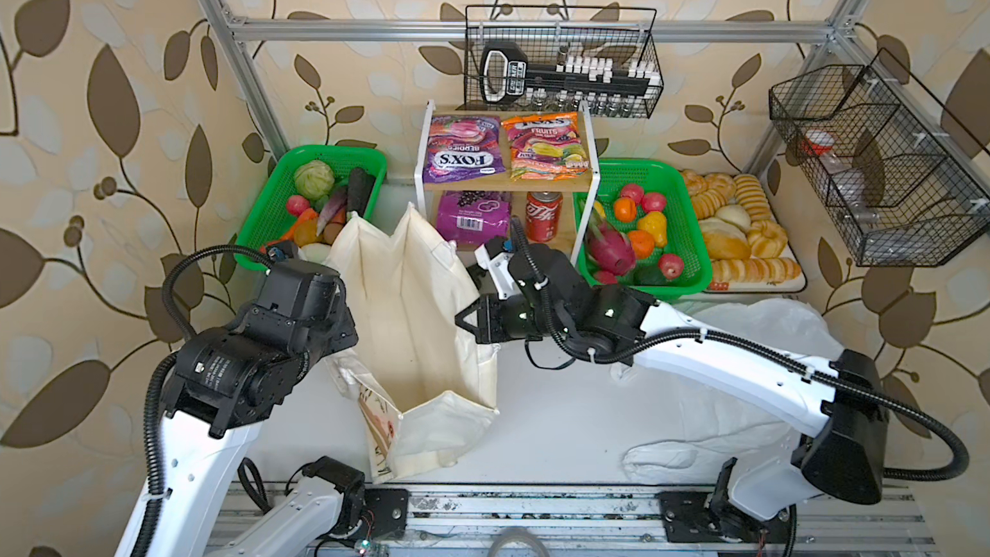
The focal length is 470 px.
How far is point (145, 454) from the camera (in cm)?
36.7
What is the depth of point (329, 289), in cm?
47.3
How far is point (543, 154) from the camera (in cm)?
76.9
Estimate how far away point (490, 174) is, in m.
0.763
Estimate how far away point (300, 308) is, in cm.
45.2
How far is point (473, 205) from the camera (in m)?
0.868
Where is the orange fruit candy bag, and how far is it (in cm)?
(538, 150), 77.0 cm
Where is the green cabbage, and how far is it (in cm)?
(314, 179), 112.2 cm
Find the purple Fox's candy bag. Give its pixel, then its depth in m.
(454, 151), 0.781 m
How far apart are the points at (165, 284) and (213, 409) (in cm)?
20.4
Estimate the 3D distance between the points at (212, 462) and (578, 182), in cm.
58.5
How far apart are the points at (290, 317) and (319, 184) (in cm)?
74.6
